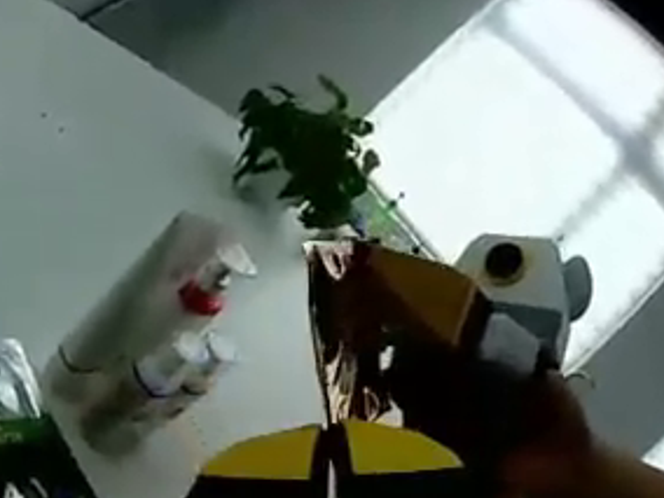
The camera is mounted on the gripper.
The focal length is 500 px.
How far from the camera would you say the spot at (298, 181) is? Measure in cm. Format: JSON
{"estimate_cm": 108.0}
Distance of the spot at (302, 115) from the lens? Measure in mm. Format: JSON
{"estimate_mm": 1102}
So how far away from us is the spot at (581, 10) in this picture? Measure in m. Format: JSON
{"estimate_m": 2.405}
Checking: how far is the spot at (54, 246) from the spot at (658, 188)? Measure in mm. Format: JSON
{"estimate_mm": 2736}
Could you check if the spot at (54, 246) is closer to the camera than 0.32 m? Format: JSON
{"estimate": false}
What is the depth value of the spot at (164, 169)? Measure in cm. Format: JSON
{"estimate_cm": 85.1}
